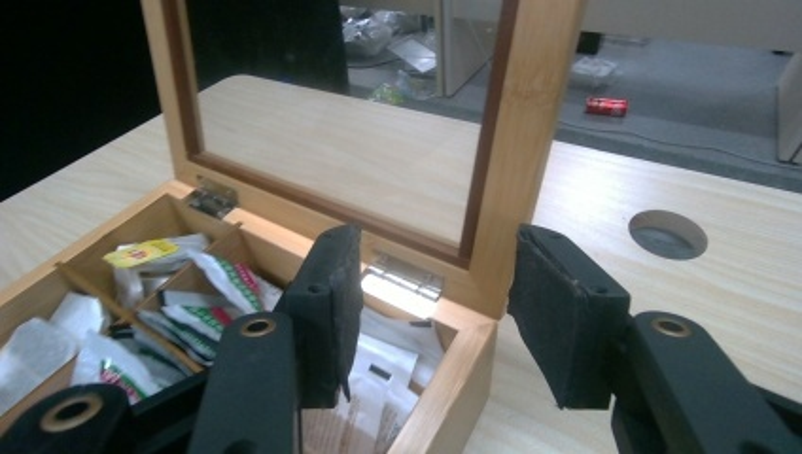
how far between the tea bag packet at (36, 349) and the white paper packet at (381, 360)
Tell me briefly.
The distance is about 16.5 cm.
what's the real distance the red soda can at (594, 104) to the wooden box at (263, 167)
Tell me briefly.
Estimated: 159.6 cm.
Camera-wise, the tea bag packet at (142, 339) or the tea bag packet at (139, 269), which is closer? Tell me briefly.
I'd say the tea bag packet at (142, 339).
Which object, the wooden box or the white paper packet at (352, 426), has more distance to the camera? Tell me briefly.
The wooden box.
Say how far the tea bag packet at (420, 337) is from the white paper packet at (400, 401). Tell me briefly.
They're about 2.8 cm apart.
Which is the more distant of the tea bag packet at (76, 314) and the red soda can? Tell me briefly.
I'd go with the red soda can.
